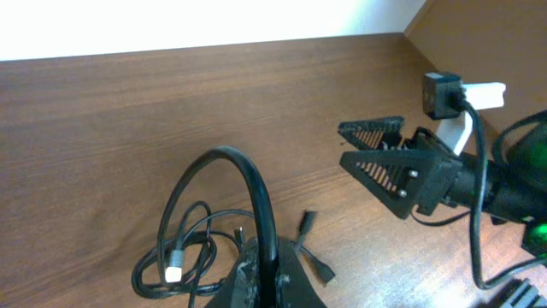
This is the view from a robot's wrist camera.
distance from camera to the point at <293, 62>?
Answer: 73.4 centimeters
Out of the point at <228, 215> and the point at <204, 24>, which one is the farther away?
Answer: The point at <204, 24>
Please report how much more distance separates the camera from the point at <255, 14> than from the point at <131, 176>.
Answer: 20.4 centimeters
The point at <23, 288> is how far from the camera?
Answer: 33.4 centimeters
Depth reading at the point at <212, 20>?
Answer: 61.4 centimeters
